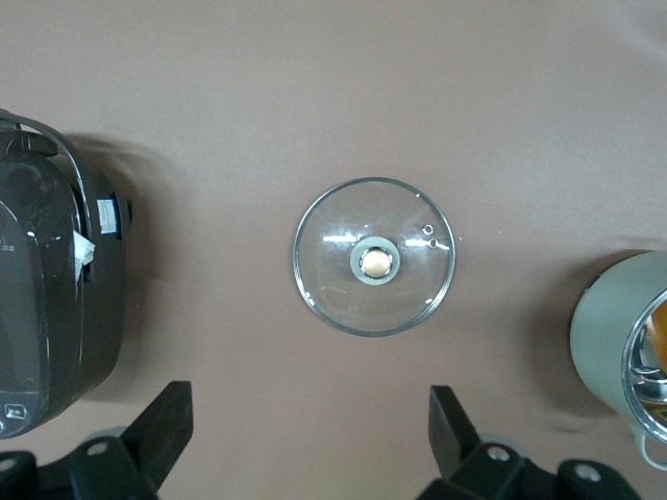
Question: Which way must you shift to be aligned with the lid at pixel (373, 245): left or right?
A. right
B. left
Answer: A

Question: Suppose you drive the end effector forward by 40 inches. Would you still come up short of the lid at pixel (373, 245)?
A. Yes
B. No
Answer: B

